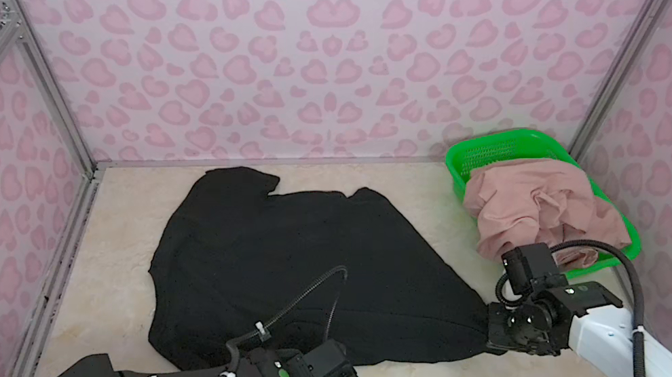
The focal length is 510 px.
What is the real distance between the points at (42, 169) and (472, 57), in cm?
94.2
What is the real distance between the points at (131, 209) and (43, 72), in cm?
33.4
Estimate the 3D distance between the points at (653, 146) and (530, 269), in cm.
54.2
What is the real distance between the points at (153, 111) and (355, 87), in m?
0.460
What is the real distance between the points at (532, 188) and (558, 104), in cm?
34.9
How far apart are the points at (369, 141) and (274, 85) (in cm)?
27.2
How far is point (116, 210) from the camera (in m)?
1.153
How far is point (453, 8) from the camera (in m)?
0.978
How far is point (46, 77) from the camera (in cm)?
104.8
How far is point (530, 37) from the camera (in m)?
1.019
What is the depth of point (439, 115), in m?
1.171
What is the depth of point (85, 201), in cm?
119.6
